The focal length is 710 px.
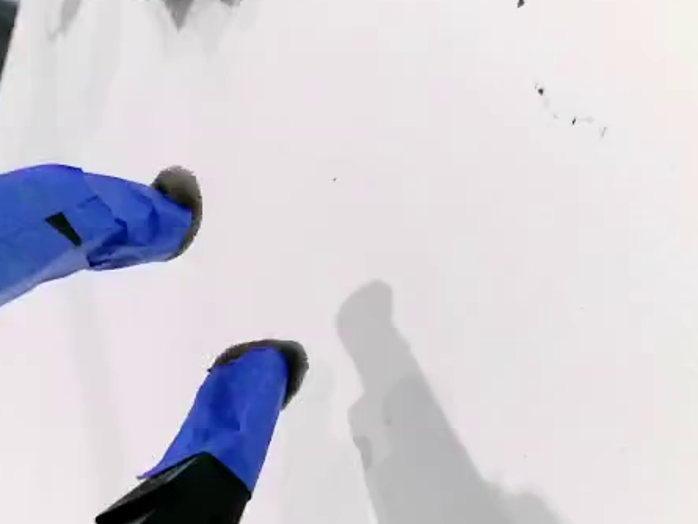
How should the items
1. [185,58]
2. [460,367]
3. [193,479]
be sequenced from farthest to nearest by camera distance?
1. [185,58]
2. [460,367]
3. [193,479]

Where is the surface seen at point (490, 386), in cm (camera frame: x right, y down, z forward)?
(2.5, 2.2, 12.7)

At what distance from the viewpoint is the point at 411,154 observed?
155 millimetres

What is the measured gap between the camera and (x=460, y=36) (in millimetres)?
148

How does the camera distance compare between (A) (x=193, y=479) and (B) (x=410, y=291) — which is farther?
(B) (x=410, y=291)

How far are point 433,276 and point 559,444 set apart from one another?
4.3cm

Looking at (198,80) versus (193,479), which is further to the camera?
(198,80)

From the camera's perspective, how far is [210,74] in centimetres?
25.4

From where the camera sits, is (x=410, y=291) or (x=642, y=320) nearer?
(x=642, y=320)

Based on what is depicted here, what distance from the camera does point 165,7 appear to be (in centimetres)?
30.6

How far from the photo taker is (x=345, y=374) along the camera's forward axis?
0.161 metres

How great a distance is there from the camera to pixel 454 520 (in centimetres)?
12.9

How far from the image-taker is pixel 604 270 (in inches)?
4.41

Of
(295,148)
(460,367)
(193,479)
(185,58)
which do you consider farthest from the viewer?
(185,58)

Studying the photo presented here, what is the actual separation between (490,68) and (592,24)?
0.023m

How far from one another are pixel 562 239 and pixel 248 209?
0.115 m

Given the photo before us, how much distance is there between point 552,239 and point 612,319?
0.018m

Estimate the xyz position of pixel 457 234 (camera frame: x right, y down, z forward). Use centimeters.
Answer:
(2.1, -0.5, 14.0)

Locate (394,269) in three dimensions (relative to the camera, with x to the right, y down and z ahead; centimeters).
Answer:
(1.0, 0.2, 15.4)

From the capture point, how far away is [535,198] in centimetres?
12.5

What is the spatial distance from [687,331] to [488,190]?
4.7 centimetres

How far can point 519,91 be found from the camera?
0.132 m

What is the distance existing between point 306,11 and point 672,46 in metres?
0.119
